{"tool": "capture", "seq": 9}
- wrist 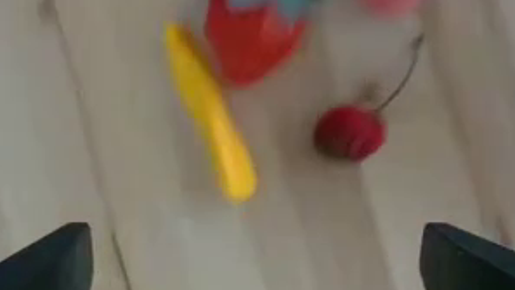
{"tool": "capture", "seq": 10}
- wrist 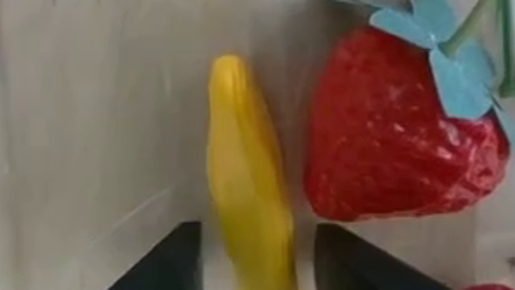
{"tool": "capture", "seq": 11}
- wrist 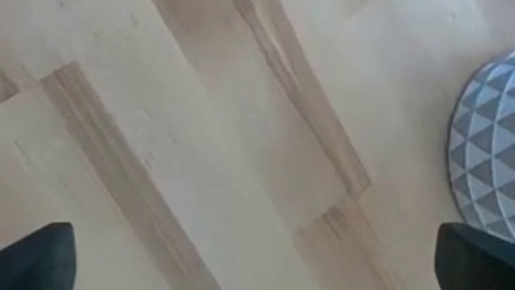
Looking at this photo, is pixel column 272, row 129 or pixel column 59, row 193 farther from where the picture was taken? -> I think pixel column 272, row 129.
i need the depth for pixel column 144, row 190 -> 253 millimetres.
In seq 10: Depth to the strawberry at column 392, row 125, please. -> Roughly 80 millimetres from the viewpoint.
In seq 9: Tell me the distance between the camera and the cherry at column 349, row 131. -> 185 millimetres, roughly.
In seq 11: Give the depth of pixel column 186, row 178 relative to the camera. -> About 262 millimetres.
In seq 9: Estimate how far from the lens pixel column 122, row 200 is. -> Roughly 207 millimetres from the viewpoint.
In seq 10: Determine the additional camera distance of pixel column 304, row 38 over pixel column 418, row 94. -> Something like 28 millimetres.
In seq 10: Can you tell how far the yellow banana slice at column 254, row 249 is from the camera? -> The depth is 102 millimetres.
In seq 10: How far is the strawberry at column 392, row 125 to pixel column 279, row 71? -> The distance is about 32 millimetres.
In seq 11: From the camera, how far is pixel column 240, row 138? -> Estimated at 274 millimetres.
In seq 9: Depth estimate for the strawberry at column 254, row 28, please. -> Maybe 168 millimetres.
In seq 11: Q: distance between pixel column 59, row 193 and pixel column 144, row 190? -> It's about 37 millimetres.
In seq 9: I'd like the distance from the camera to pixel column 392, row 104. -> Depth: 197 millimetres.
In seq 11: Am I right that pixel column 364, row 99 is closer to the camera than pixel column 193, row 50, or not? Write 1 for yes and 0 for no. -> 0
